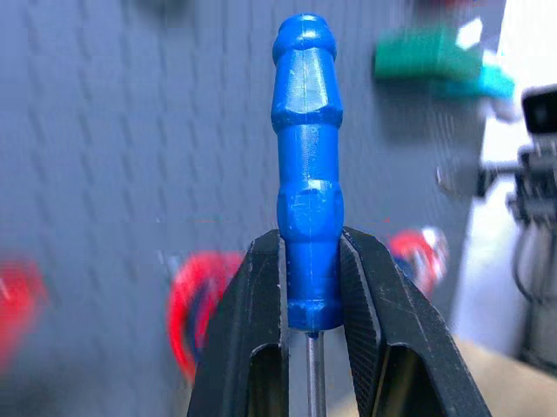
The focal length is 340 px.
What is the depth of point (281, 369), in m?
0.06
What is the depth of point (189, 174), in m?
0.25
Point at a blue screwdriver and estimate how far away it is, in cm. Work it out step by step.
Position in the image: (306, 113)
Endpoints: (278, 215), (343, 215)
Apparent span = 343 − 278 = 65 px
Real span ≈ 1.9 cm
Distance = focal length × real span / apparent span = 340 × 1.9 / 65 = 9.9 cm
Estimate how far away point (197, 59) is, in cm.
23.3
